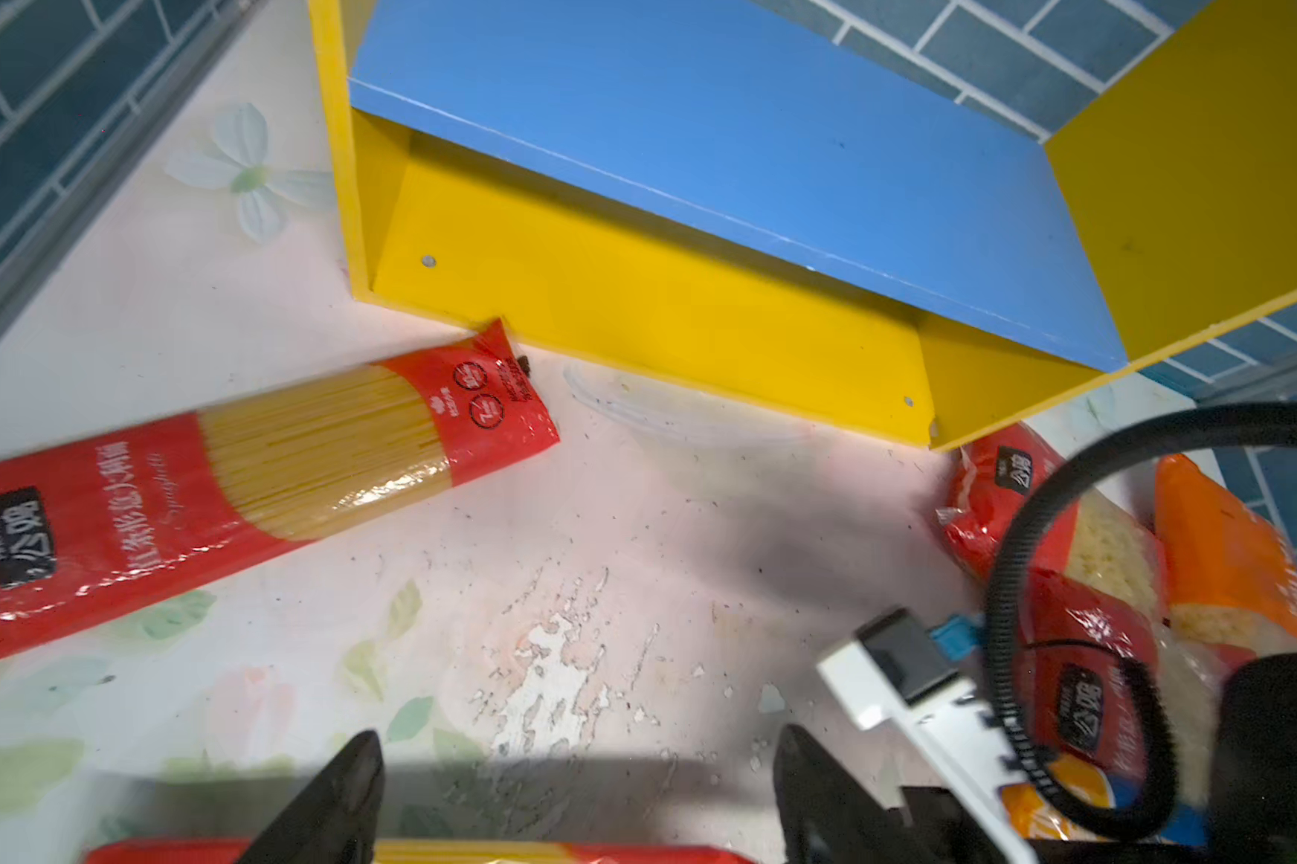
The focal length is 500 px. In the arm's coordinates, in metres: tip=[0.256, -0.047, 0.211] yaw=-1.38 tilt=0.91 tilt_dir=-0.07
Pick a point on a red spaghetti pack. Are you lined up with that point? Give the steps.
Red spaghetti pack: at (77, 531)
Spot straight below the gripper: (452, 710)
Error right in the picture ≈ -0.177 m
Error up in the picture ≈ 0.074 m
Picture right, in the arm's axes = (cos(yaw), sin(yaw)) = (cos(-1.38), sin(-1.38)) = (0.190, -0.982)
Picture up, in the arm's axes = (-sin(yaw), cos(yaw)) = (0.982, 0.190)
Move = error right × picture right + error up × picture up = -0.177 × (0.190, -0.982) + 0.074 × (0.982, 0.190) = (0.039, 0.188) m
Target = tip + move = (0.256, -0.047) + (0.039, 0.188) = (0.295, 0.141) m
Distance to move = √(0.039² + 0.188²) = 0.192 m
Lined up (within 0.02 m)? 0.192 ≥ 0.02, so no
